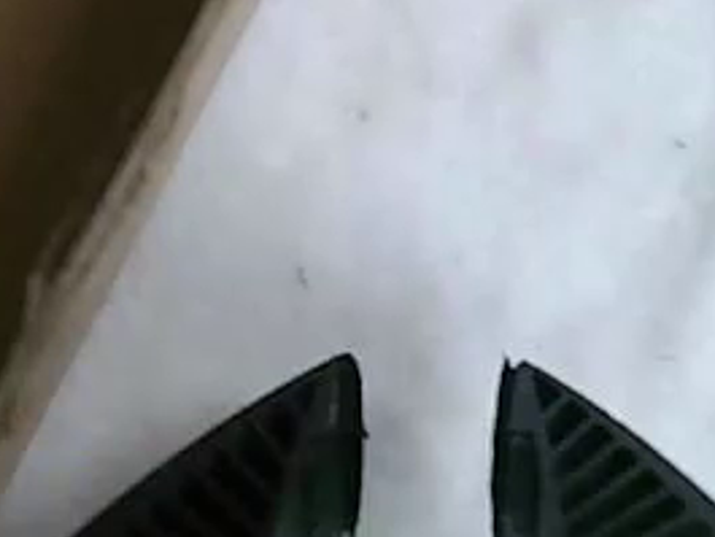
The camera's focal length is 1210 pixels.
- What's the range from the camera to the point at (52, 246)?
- 0.155m
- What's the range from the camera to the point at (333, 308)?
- 0.162m
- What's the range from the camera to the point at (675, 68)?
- 0.169m
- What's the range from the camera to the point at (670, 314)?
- 0.167m
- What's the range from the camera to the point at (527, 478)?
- 0.122m
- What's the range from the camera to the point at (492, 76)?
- 0.167m
